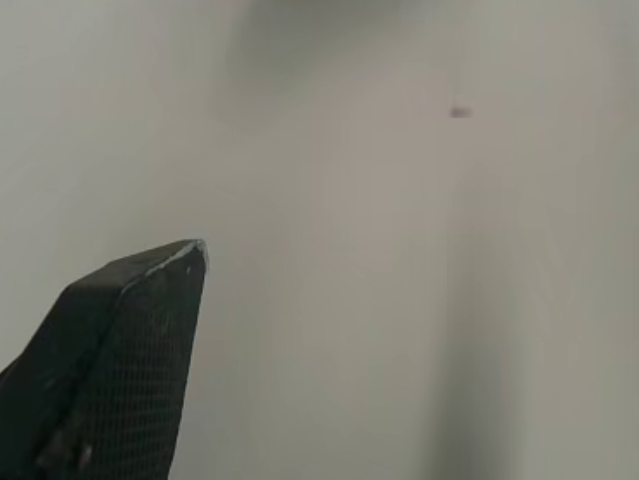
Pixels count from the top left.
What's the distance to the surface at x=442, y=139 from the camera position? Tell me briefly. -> 19.0cm from the camera.
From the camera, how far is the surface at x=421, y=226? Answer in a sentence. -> I'd say 17.4cm.
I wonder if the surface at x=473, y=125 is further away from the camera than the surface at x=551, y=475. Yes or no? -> yes
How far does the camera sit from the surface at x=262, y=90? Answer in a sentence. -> The depth is 19.2cm.
